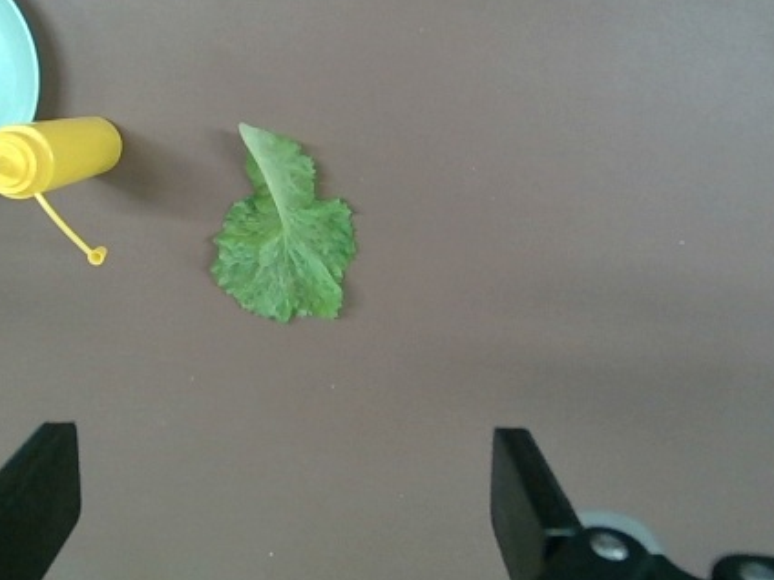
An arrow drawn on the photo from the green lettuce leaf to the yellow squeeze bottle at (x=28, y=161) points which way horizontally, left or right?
left
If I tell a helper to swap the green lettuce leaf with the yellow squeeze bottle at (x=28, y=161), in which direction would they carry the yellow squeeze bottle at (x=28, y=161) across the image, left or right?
right
